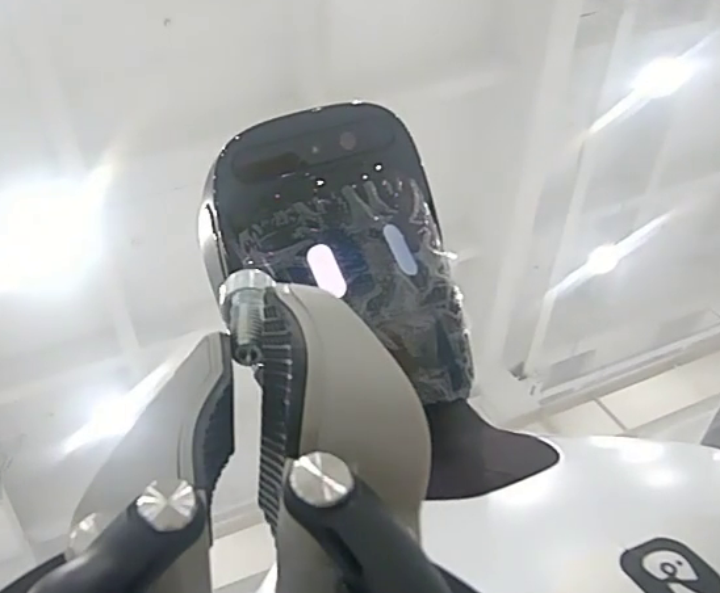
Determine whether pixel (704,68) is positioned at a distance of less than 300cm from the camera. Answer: no
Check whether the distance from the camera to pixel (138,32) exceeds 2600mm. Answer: yes
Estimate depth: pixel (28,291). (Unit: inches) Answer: Maybe 154.8in.
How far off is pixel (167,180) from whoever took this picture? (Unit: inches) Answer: Its depth is about 153.9in.
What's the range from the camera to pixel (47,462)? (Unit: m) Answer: Somewhere near 4.618m.
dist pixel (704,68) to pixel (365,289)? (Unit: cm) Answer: It's about 507.8cm.
